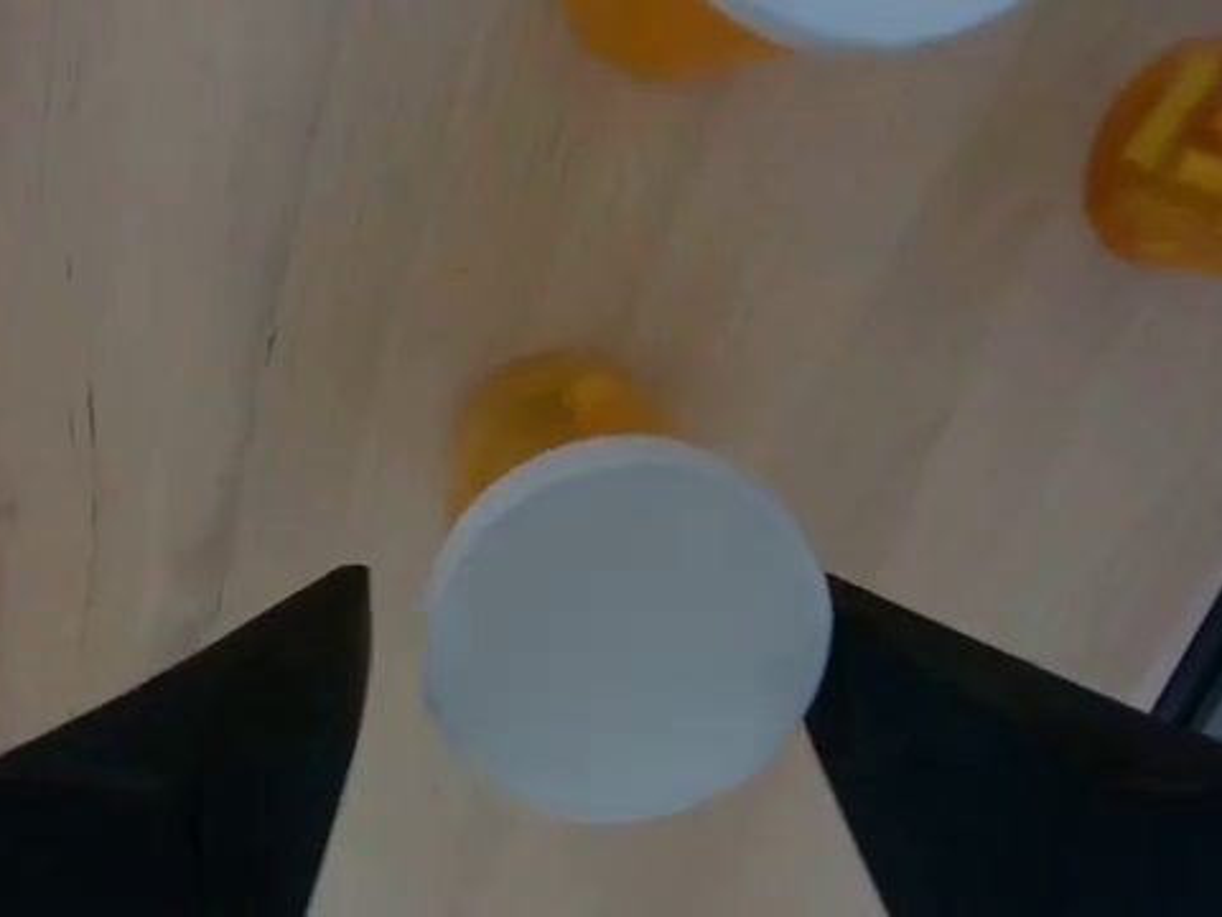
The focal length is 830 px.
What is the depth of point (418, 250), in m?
0.141
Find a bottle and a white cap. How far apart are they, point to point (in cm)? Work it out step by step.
Bottle: at (1207, 151), depth ≈ 13.5 cm
White cap: at (630, 607), depth ≈ 8.6 cm
Offset across the image ≈ 12.2 cm
Depth offset = 13.5 - 8.6 = 4.9 cm
Distance = √(offset across the image² + depth offset²) = √(12.2² + 4.9²) = 13.1 cm
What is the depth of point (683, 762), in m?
0.093
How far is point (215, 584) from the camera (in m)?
0.204
